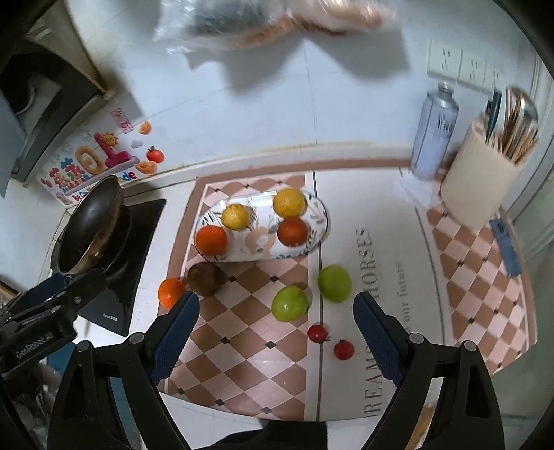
[request] So how far away from us is the surface at (278,210) in this picture? In cm, please. Roughly is fine. Format: JSON
[reply] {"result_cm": 39}
[request] What's the depth to the surface at (232,54)? In cm, please. Roughly is fine. Format: JSON
[reply] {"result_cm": 29}
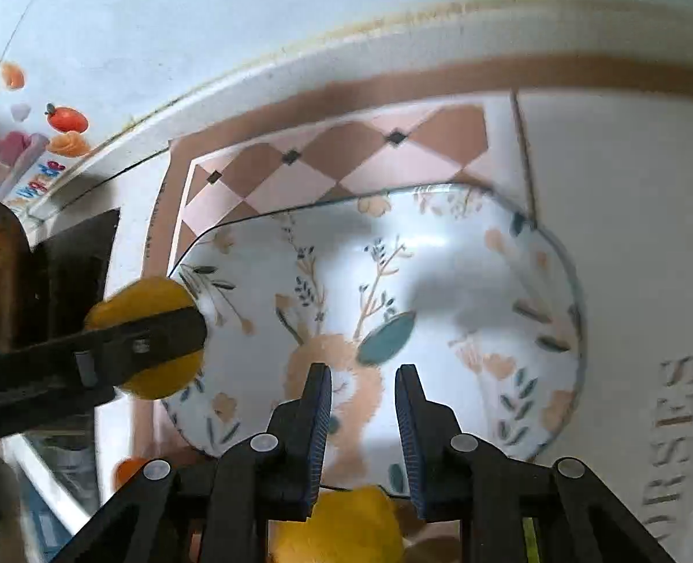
[request] So how far away from us is the surface at (595,95) in this picture? In cm, please. Roughly is fine. Format: JSON
[reply] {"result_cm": 16}
[request] What's the depth to the surface at (447,373)? In cm, please. Roughly is fine. Format: JSON
[reply] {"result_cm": 16}
